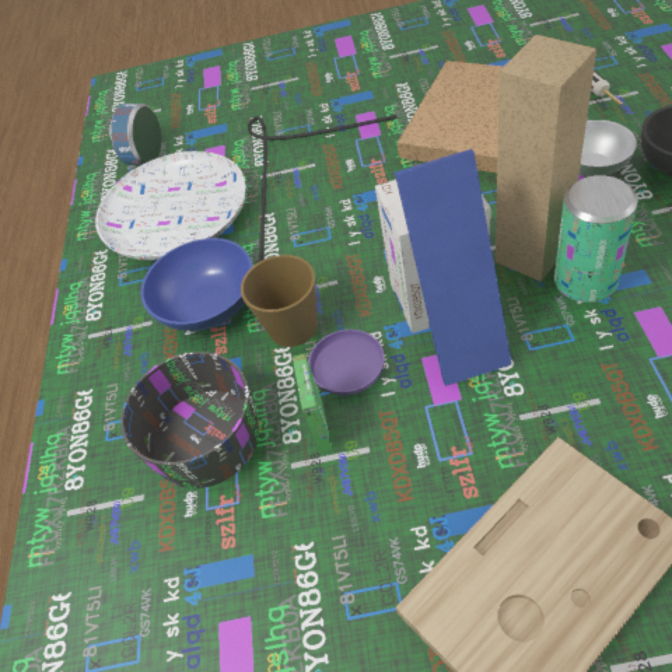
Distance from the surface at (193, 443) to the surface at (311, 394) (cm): 16cm
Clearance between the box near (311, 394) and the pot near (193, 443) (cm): 5cm
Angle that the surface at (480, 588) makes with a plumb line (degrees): 90°
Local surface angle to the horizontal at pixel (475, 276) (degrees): 64°
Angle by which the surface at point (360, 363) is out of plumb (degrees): 90°
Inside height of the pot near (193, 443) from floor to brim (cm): 6cm
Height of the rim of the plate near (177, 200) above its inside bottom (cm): 2cm
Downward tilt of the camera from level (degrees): 51°
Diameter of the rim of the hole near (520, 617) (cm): 4cm
